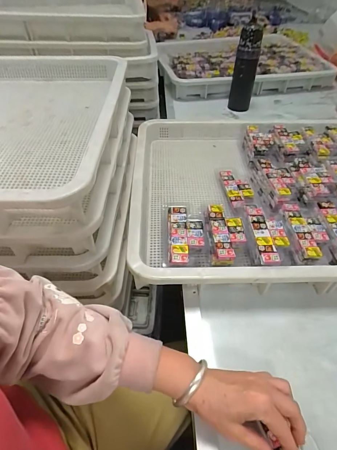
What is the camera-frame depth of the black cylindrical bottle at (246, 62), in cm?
87.4
